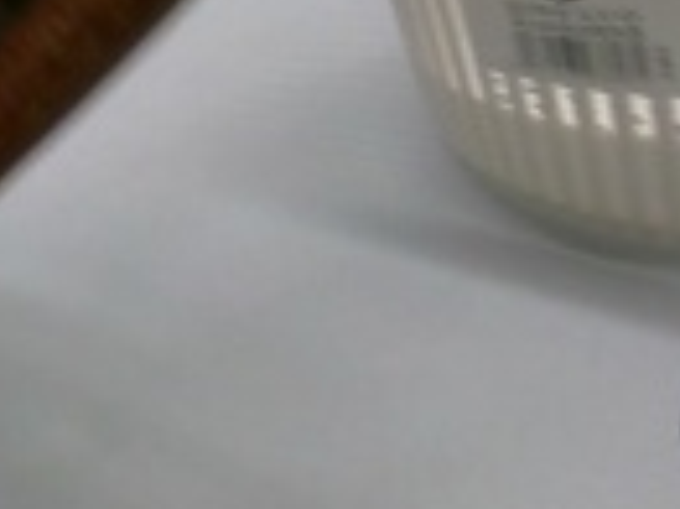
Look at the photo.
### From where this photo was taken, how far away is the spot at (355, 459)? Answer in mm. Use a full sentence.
The spot at (355, 459) has a depth from the camera of 241 mm.

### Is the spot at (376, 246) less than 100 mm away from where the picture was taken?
no

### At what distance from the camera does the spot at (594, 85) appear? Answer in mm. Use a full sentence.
The camera sees the spot at (594, 85) at a depth of 239 mm.

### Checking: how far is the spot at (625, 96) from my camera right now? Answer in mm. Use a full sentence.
The camera sees the spot at (625, 96) at a depth of 237 mm.

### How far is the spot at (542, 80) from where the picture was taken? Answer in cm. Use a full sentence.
In this image, the depth of the spot at (542, 80) is roughly 24.7 cm.

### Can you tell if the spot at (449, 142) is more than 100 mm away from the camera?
yes

